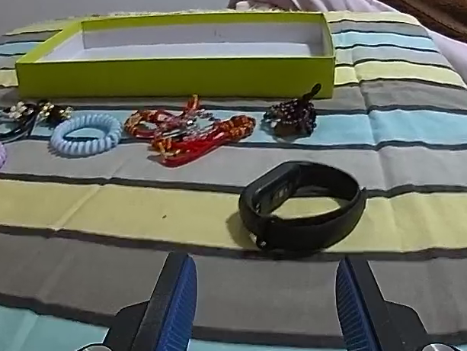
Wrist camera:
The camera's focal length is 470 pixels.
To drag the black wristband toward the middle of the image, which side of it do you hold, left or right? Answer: left
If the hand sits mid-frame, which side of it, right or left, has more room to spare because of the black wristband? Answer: left
